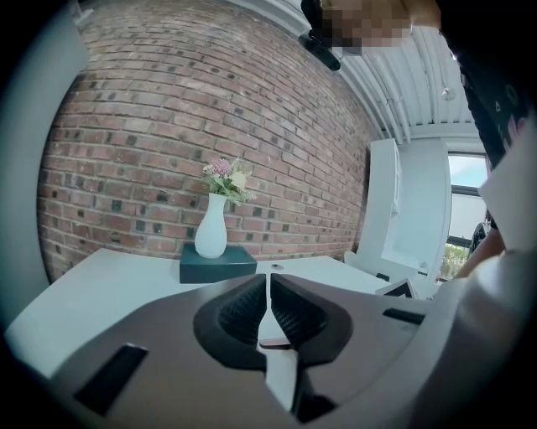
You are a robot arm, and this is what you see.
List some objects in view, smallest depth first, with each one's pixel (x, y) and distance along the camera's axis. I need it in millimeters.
flower bouquet: [224, 178], 348 mm
white vase: [211, 235], 377 mm
dark green box: [235, 261], 397 mm

